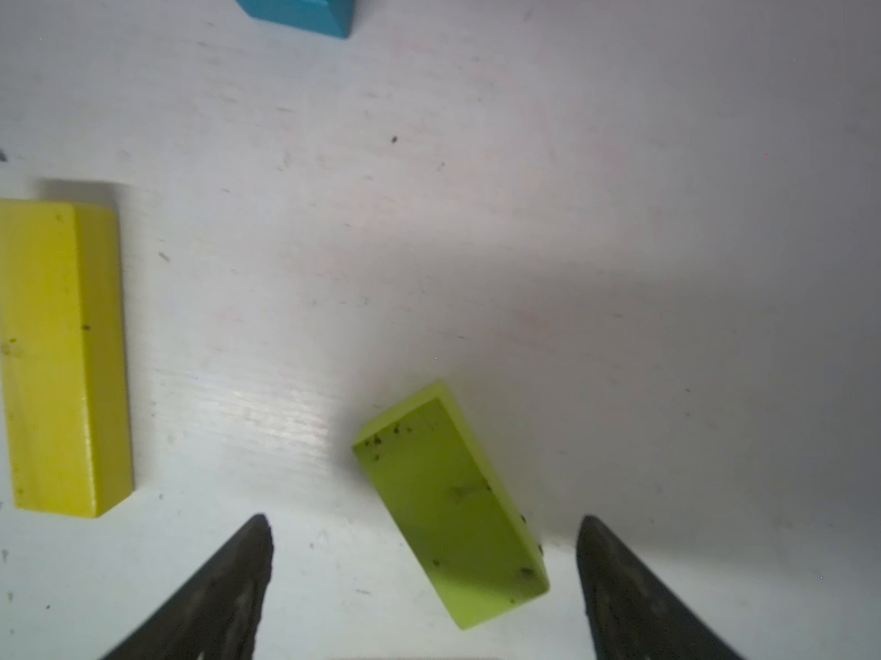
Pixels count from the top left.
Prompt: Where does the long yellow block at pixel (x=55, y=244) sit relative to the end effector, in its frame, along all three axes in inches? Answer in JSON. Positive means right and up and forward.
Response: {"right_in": -4.0, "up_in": 2.3, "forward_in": 1.6}

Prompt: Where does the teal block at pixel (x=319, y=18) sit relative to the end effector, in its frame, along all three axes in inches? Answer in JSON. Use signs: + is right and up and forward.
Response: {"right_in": -1.0, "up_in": 4.3, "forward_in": 2.0}

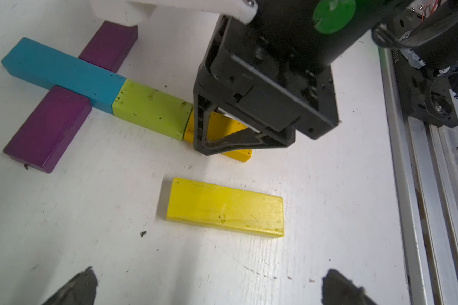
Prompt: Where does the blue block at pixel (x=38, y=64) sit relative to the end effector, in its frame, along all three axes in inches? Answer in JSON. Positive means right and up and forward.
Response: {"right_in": -5.4, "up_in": 2.4, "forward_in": 5.3}

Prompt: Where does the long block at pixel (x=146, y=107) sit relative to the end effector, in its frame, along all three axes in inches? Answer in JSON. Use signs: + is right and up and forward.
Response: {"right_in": -2.0, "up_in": 1.2, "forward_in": 4.9}

